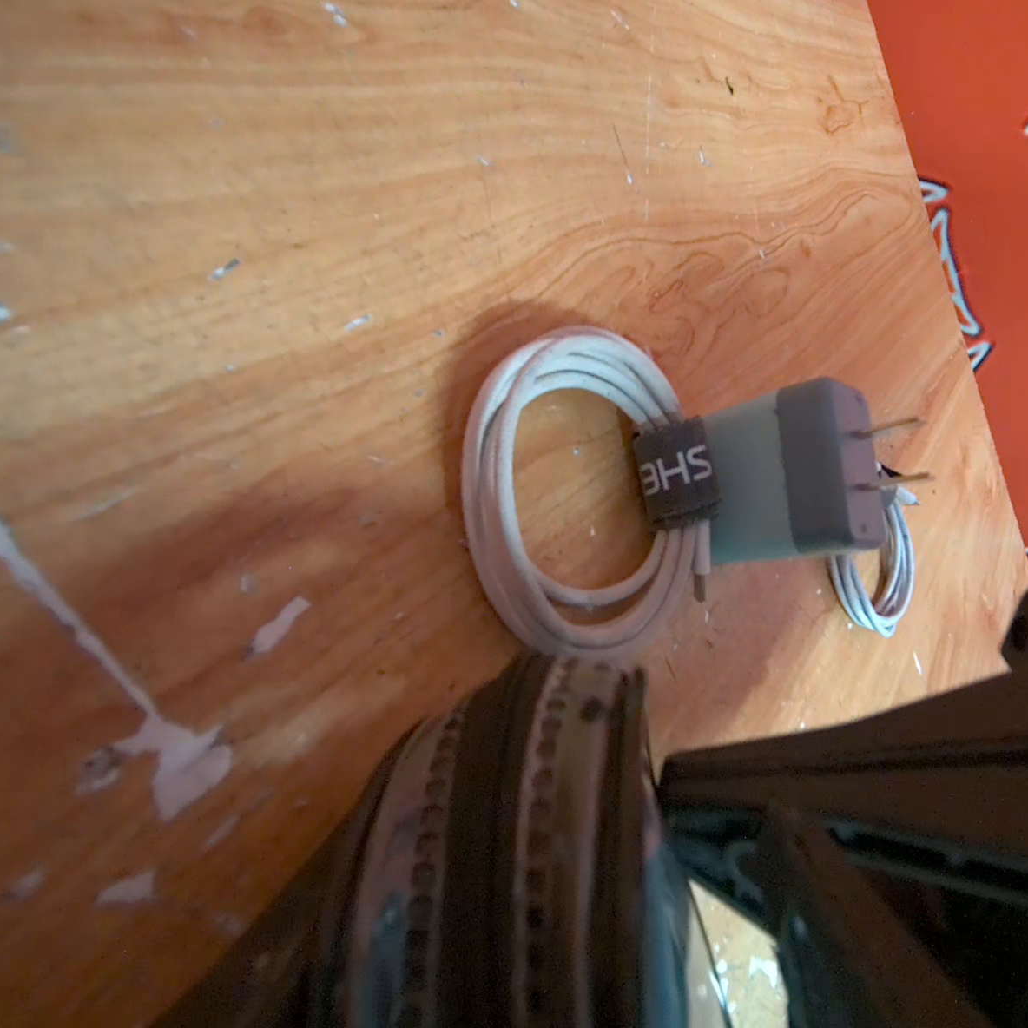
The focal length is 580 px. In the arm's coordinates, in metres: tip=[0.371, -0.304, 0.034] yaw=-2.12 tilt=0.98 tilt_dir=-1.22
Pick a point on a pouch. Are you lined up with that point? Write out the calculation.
Pouch: at (524, 844)
Spot straight below the gripper: (576, 820)
Offset right in the picture: about -0.025 m
Offset up in the picture: about 0.005 m, ignoring height (the point only appears below the landing spot because of the viewpoint)
Picture right, in the arm's axes = (cos(yaw), sin(yaw)) = (cos(-2.12), sin(-2.12)) = (-0.522, -0.853)
Picture up, in the arm's axes = (-sin(yaw), cos(yaw)) = (0.853, -0.522)
Move = offset right * picture right + offset up * picture up = -0.025 * (-0.522, -0.853) + 0.005 * (0.853, -0.522) = (0.017, 0.019) m
Goal = tip + move = (0.371, -0.304) + (0.017, 0.019) = (0.388, -0.285) m
Length of the move = sqrt(0.017^2 + 0.019^2) = 0.025 m
Lined up (within 0.02 m)? 0.025 >= 0.02, so no
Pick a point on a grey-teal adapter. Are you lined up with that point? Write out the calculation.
Grey-teal adapter: at (797, 472)
Spot straight below the gripper: (576, 820)
Offset right in the picture: about 0.064 m
Offset up in the picture: about 0.064 m
Picture right, in the arm's axes = (cos(yaw), sin(yaw)) = (cos(-2.12), sin(-2.12)) = (-0.522, -0.853)
Picture up, in the arm's axes = (-sin(yaw), cos(yaw)) = (0.853, -0.522)
Move = offset right * picture right + offset up * picture up = 0.064 * (-0.522, -0.853) + 0.064 * (0.853, -0.522) = (0.021, -0.088) m
Goal = tip + move = (0.371, -0.304) + (0.021, -0.088) = (0.392, -0.392) m
Length of the move = sqrt(0.021^2 + (-0.088)^2) = 0.090 m
Lined up (within 0.02 m)? 0.090 >= 0.02, so no
